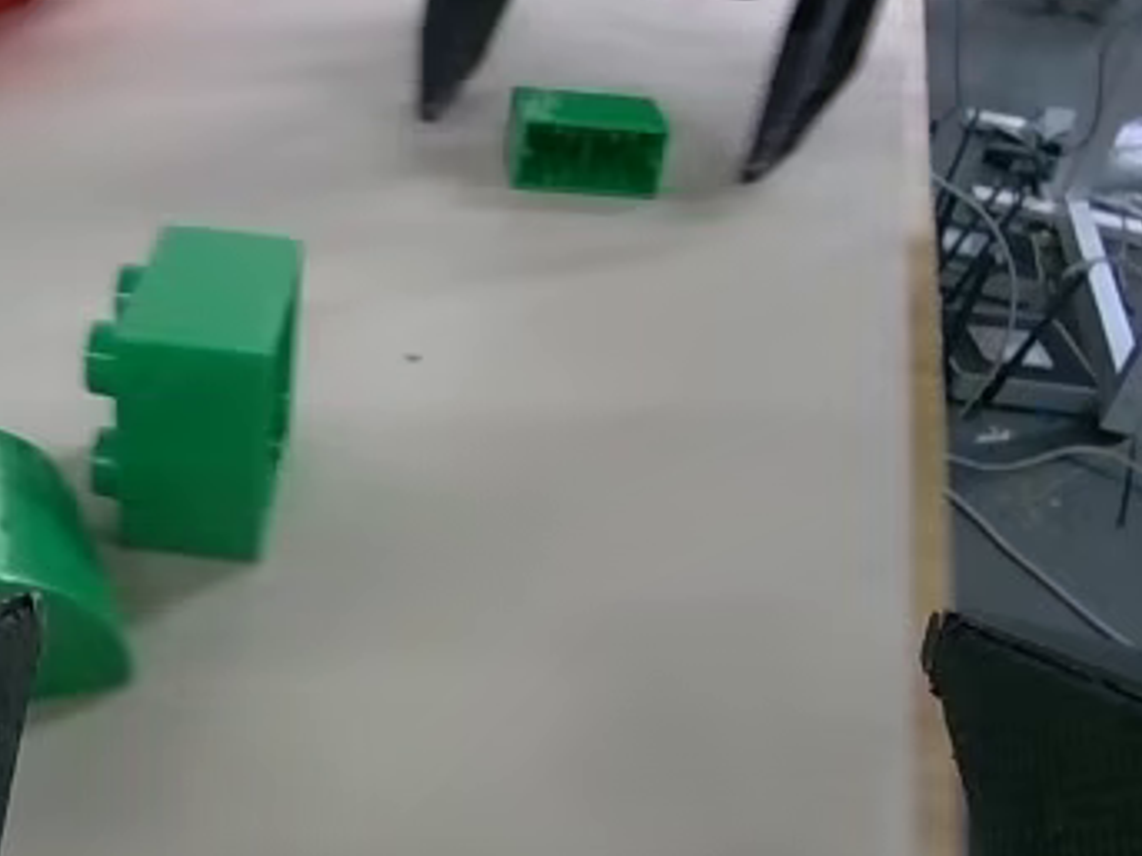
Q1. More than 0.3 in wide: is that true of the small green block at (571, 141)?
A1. yes

